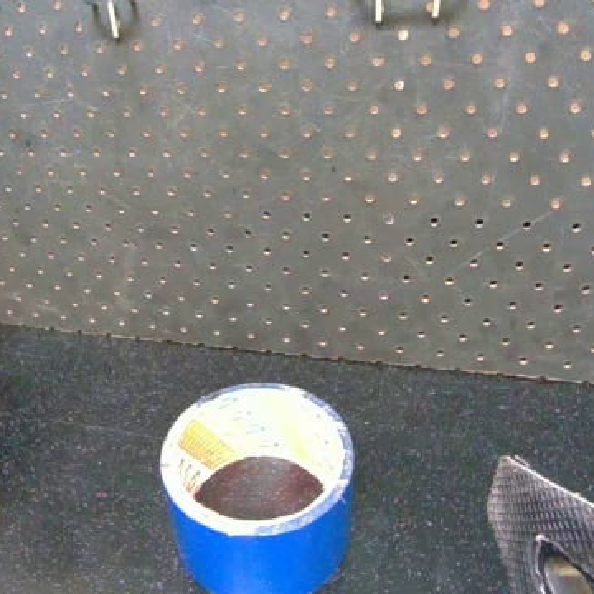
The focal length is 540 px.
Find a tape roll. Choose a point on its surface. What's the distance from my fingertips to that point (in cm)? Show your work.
Where the fingertips would meet: at (244, 468), depth ~ 9.9 cm
Tape roll: at (258, 421), depth ~ 29.2 cm
Ahead = object depth - fingertip depth = 29.2 - 9.9 = 19.3 cm
Right of the fingertips ~ 0.8 cm
Down from the fingertips ~ 3.4 cm
Straight-line distance = sqrt(ahead**2 + right**2 + down**2) = sqrt(19.3**2 + 0.8**2 + 3.4**2) = 19.6 cm
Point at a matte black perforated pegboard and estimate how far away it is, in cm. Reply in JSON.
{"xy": [461, 190], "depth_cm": 31.6}
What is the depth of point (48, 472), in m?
0.311
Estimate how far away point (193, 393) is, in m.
0.365
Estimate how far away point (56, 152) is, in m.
0.375
